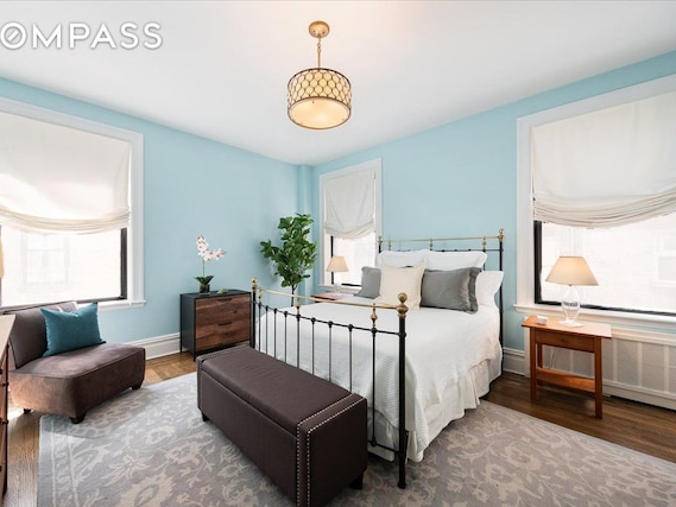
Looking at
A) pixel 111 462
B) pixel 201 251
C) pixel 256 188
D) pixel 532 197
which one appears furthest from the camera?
pixel 256 188

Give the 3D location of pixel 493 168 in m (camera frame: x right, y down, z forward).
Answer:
(1.70, -0.94, 3.52)

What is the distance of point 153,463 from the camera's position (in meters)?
1.88

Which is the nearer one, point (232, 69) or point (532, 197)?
point (232, 69)

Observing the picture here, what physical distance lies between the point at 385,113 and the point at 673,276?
9.78 ft

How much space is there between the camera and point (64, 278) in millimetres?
3204

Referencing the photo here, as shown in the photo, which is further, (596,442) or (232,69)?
(232,69)

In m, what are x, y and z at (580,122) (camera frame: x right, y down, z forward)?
(2.24, -1.21, 3.00)

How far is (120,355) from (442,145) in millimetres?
4028

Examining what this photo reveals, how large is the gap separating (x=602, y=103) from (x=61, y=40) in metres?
4.47

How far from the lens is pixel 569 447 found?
211 centimetres

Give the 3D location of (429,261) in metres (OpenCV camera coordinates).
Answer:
(0.99, 0.09, 3.48)

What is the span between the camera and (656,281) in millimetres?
2764

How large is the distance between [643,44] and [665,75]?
376mm

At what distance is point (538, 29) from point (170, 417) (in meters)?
3.95

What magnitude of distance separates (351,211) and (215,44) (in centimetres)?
297

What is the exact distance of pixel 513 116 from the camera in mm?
3377

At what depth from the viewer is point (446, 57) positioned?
260cm

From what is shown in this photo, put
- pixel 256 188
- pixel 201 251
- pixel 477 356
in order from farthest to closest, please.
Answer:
pixel 256 188 > pixel 201 251 > pixel 477 356

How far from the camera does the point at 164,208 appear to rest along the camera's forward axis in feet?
12.6

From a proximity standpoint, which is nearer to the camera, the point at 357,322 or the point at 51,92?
the point at 357,322

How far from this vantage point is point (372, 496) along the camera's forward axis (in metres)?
1.67

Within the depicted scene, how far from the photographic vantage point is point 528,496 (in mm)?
1683
